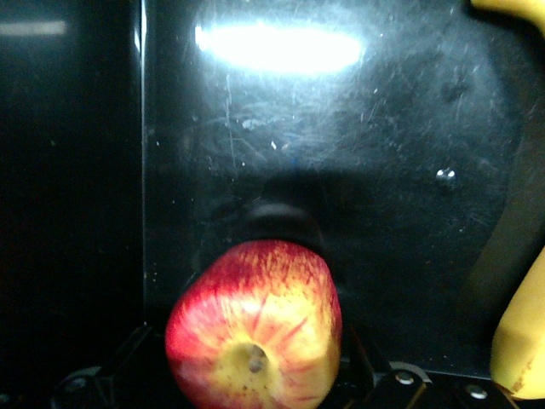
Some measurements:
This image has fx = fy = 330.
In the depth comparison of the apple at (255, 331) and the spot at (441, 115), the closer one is the apple at (255, 331).
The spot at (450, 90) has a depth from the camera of 145 mm.
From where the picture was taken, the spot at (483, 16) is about 136 mm away.
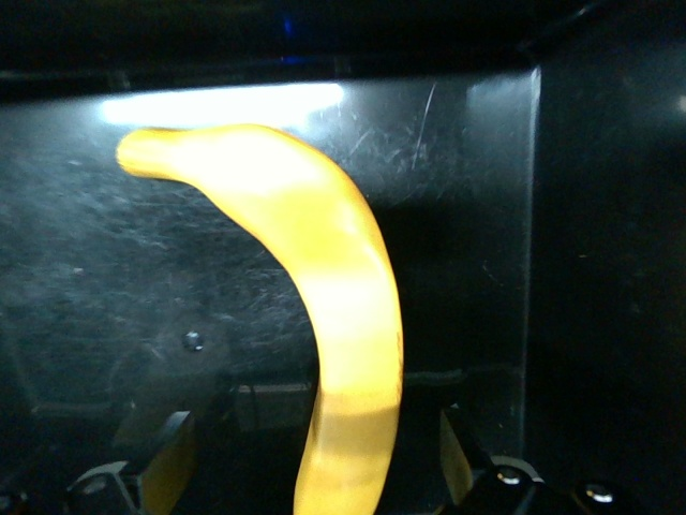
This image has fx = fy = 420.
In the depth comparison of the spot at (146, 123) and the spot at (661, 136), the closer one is the spot at (661, 136).
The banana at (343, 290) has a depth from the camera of 142 mm.
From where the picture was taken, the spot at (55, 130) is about 154 mm away.
